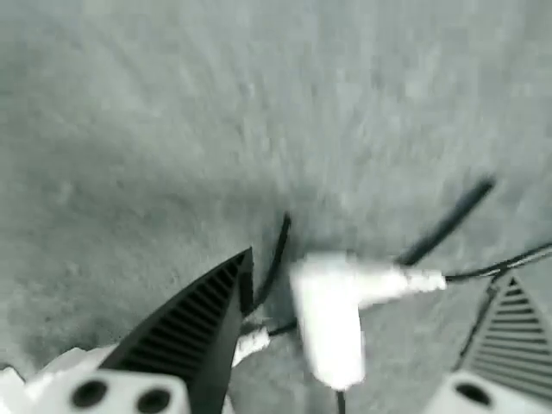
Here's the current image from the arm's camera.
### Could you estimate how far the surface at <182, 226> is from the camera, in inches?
7.8 inches

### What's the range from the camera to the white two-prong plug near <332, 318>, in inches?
6.6 inches

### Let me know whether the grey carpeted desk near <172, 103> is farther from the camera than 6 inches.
Yes

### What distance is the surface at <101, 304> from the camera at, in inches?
8.7 inches

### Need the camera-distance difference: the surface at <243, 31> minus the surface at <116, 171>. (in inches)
-1.2 inches

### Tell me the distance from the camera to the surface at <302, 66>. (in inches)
6.5 inches

